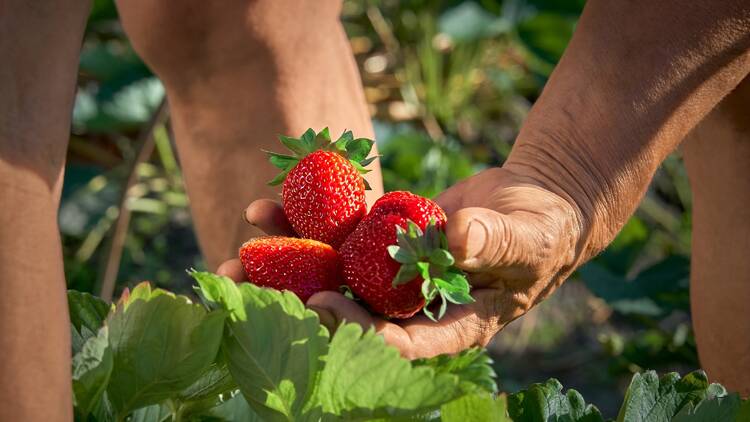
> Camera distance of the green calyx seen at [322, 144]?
66.7 centimeters
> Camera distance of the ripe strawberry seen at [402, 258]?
59.1 centimeters
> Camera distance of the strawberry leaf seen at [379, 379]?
52.0 centimeters
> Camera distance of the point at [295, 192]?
64.9 centimeters
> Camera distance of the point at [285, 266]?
61.9 centimeters
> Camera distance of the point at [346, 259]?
61.9 centimeters
